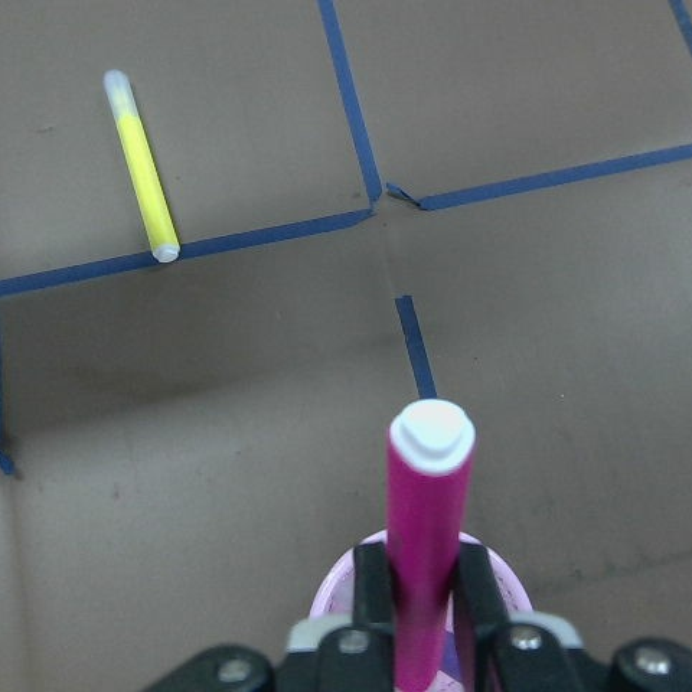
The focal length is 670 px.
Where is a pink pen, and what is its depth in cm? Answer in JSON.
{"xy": [430, 443], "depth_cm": 11.8}
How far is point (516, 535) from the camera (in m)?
0.363
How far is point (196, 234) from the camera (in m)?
0.406
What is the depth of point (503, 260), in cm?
40.7
